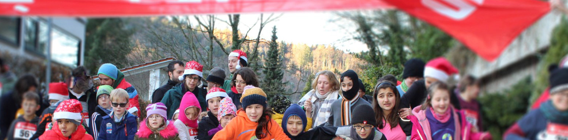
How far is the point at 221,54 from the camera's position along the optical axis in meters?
7.66

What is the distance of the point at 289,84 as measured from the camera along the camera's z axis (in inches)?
306

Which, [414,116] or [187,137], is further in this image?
[187,137]

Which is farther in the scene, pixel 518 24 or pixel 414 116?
pixel 414 116

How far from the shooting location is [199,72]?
714 cm

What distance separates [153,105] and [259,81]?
67.4 inches

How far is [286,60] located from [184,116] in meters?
1.70

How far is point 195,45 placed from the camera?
24.6ft

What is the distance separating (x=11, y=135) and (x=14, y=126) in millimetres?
80

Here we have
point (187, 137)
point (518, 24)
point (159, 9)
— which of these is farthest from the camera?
point (187, 137)

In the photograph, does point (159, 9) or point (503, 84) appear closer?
point (503, 84)

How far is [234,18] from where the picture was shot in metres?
7.33

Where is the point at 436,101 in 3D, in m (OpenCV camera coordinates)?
(1.06, 0.22, 4.18)

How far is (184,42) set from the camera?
24.4ft

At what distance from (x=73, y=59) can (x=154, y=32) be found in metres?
1.95

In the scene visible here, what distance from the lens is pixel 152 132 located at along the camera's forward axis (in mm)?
6302

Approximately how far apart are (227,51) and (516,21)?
14.5ft

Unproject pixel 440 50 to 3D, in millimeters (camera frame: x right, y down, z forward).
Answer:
(1116, -137, 4296)

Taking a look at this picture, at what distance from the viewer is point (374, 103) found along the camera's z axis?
6.15 m

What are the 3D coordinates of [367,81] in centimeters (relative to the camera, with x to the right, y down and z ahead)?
(105, 14, 749)

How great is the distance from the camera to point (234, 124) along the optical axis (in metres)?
5.89

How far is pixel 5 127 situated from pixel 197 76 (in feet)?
9.84

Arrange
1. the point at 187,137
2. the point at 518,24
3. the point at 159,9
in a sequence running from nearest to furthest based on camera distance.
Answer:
the point at 518,24, the point at 159,9, the point at 187,137
